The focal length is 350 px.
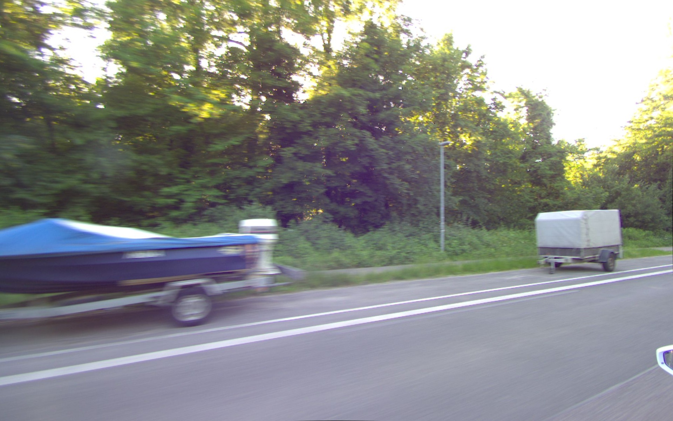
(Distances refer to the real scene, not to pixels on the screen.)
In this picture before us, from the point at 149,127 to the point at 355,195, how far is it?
34.3 ft

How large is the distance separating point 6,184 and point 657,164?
175 feet

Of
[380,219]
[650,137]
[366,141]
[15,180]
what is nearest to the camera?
[15,180]

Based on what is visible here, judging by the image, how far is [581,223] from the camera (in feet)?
37.1

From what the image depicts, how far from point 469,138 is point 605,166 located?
23.3 m

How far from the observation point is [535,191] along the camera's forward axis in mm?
26782

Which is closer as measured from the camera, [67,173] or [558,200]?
[67,173]

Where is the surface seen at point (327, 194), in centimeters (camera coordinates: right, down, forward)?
(-68, -106, 2057)

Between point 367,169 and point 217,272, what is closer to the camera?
point 217,272

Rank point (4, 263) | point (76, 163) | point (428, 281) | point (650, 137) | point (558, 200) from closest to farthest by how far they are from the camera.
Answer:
point (4, 263) → point (428, 281) → point (76, 163) → point (558, 200) → point (650, 137)

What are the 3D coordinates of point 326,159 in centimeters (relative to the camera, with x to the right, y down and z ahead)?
(-79, -322, 2182)

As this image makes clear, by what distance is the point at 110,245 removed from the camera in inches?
187

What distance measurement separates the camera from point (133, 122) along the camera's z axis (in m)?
15.2

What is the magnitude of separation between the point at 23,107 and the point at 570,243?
19771 mm

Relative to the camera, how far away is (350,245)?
46.8 ft

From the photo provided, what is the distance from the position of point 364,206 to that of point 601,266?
1164cm

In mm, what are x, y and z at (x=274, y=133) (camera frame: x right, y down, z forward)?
(-2982, -3562, 15996)

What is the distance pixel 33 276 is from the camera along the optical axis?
15.2 feet

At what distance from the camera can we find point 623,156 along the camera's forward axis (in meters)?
39.9

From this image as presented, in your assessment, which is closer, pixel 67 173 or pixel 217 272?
pixel 217 272

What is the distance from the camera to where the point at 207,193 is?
51.8 feet

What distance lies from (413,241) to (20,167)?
50.3 ft

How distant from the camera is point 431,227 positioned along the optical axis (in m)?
18.7
